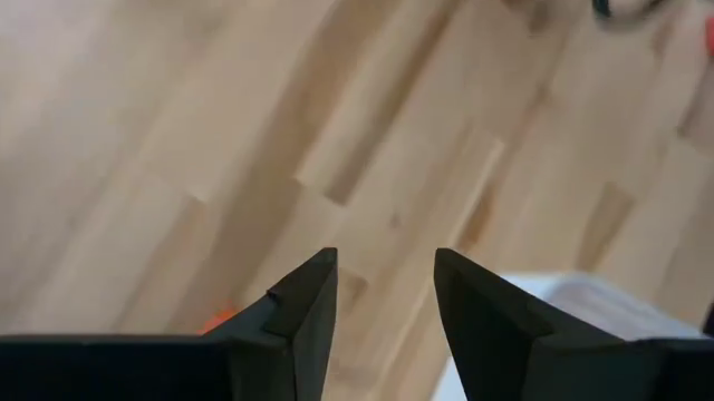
- the surface at (x=315, y=117) observed depth: 11 inches
- front-most of the surface at (x=269, y=54), the surface at (x=507, y=334): the surface at (x=507, y=334)
- deeper object, the surface at (x=55, y=367) vs the surface at (x=573, y=121): the surface at (x=573, y=121)
- distance between the surface at (x=55, y=367) and the surface at (x=315, y=117): 10 inches
- depth reading for the surface at (x=354, y=25): 11 inches
- camera depth of the surface at (x=152, y=69): 10 inches
- true distance the surface at (x=152, y=69) to the surface at (x=507, y=334): 11 inches
